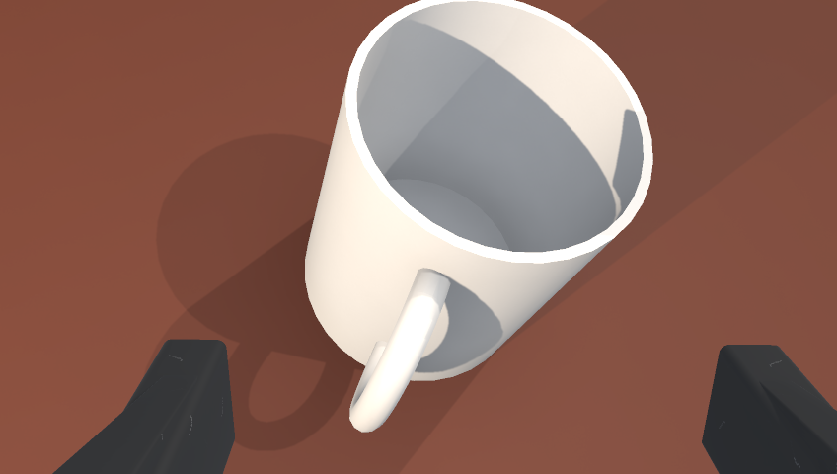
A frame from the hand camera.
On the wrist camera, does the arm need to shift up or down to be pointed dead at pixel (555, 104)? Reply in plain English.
Go up.
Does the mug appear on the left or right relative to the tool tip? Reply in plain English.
I'm going with right.
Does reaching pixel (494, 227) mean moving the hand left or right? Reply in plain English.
Pixel (494, 227)? right.
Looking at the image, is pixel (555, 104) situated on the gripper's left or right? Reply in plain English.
Right, judging by the image.
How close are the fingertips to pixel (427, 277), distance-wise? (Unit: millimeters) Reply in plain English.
Approximately 83mm.
